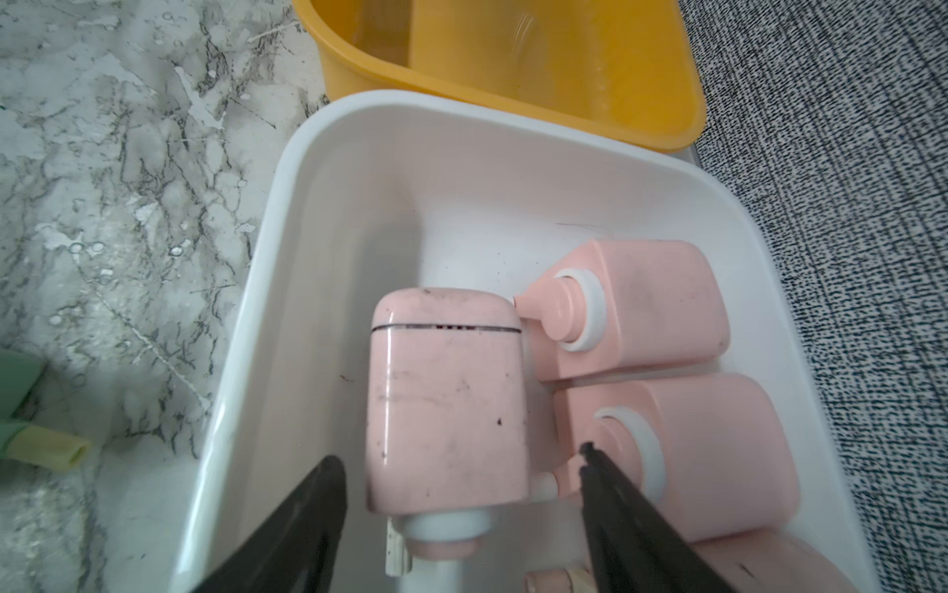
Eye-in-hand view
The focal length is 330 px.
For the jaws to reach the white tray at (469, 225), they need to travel 0.003 meters to the right, 0.032 meters up and 0.127 meters forward.
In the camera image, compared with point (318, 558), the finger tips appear higher.
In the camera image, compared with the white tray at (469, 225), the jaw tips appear lower.
